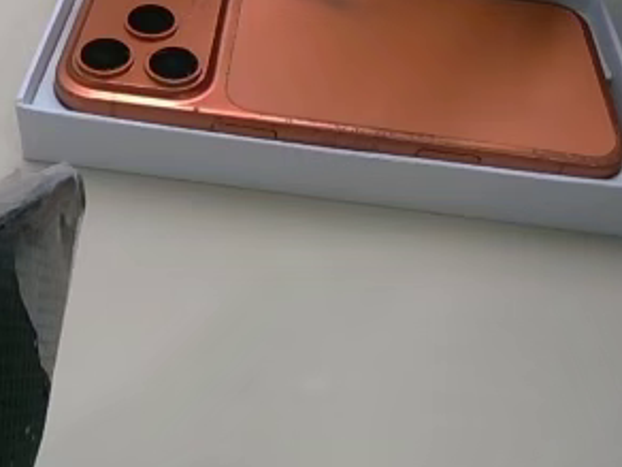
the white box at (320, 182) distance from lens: 22.4cm.
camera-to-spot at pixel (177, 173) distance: 22.5cm.
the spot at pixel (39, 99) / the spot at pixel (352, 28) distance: 9.4cm.
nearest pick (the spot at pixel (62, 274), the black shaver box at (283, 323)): Not visible.
